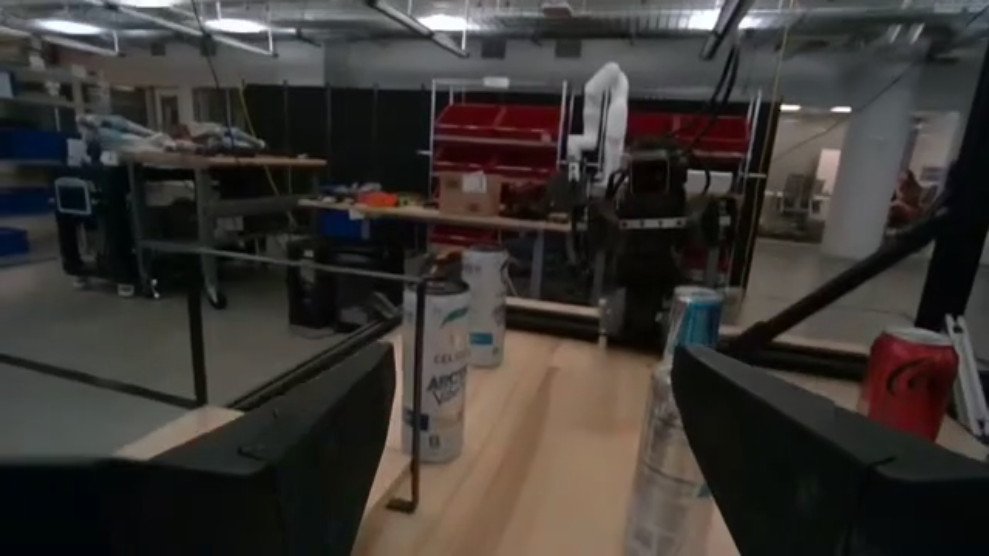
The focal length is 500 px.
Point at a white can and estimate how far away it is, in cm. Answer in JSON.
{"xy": [486, 257], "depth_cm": 60.9}
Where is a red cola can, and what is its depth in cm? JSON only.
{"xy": [904, 396], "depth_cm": 47.7}
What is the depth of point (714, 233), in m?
0.556
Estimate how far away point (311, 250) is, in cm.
325.4
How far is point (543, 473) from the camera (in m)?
0.432
